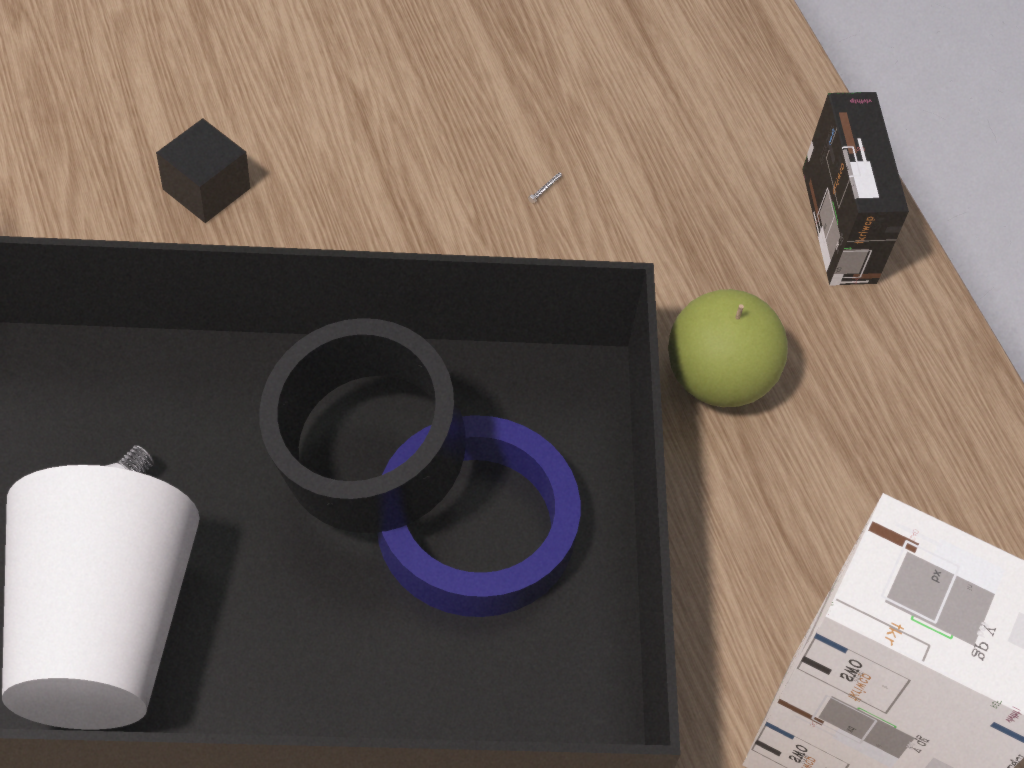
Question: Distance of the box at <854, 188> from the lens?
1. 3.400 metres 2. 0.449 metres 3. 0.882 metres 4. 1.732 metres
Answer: 3.

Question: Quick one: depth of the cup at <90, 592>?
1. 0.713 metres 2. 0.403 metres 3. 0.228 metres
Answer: 1.

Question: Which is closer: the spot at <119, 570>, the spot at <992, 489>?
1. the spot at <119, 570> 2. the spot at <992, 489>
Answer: 1.

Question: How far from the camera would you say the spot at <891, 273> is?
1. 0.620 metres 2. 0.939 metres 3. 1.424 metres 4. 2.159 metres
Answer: 2.

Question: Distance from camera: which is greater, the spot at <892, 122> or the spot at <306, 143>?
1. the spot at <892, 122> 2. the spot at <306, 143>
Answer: 1.

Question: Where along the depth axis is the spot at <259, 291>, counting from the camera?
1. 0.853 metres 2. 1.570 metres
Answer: 1.

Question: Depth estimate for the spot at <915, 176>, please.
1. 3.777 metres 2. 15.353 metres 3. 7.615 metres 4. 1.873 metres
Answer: 4.

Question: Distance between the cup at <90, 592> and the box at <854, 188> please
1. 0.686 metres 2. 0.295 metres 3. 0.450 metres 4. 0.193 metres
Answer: 3.

